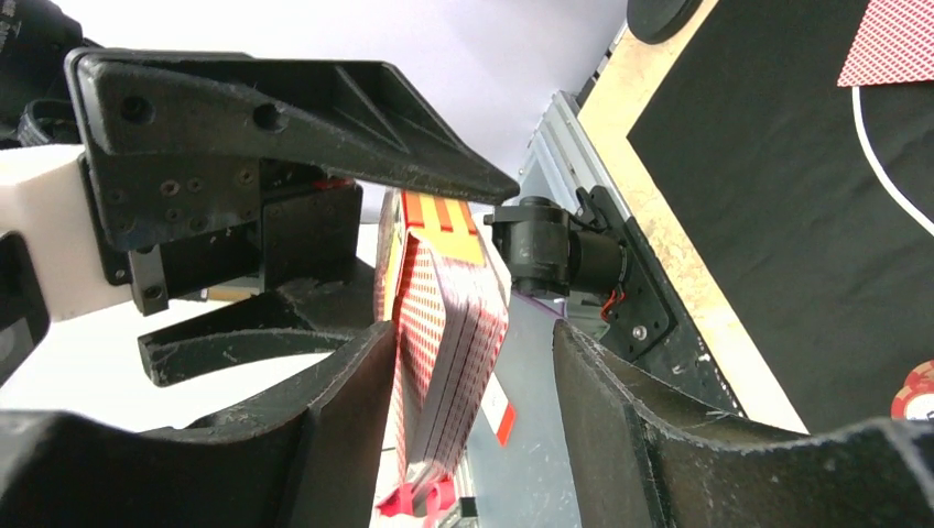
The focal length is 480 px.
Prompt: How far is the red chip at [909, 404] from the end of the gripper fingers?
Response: 0.258 m

